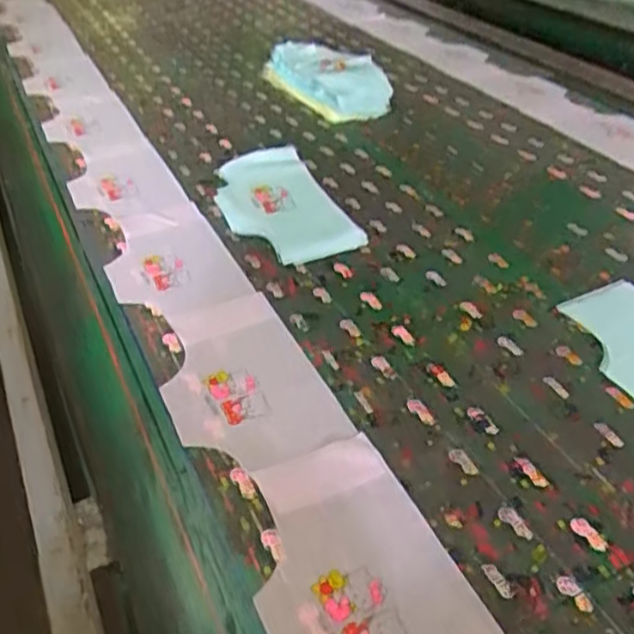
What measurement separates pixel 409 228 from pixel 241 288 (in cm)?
29.2

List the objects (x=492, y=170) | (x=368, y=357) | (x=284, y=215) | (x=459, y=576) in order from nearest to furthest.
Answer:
1. (x=459, y=576)
2. (x=368, y=357)
3. (x=284, y=215)
4. (x=492, y=170)

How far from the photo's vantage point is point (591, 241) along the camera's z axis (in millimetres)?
993

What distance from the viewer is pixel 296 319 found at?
85.7 centimetres

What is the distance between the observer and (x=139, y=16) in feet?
7.552

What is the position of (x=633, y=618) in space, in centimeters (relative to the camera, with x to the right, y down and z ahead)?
(25.4, 24.1, 53.8)

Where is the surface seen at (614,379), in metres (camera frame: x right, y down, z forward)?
(0.336, 0.070, 0.758)

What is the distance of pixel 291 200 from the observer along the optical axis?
1.074 m

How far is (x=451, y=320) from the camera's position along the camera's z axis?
0.843 metres

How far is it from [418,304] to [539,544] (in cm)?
35.6

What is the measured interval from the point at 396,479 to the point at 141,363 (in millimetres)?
328

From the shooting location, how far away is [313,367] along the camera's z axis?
2.586 ft

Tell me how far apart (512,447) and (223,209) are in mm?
594

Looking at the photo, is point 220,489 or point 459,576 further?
point 220,489

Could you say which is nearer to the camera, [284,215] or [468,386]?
[468,386]

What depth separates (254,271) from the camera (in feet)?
3.039

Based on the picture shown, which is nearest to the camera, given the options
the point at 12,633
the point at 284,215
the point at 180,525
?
the point at 180,525

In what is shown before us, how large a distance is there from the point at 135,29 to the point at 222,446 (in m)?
2.036

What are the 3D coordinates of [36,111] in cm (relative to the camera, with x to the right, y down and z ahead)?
(-60.4, -44.3, 144.5)

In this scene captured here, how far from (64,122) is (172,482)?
1.105 meters

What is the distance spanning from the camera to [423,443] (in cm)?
68.4

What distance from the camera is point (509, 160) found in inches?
48.98
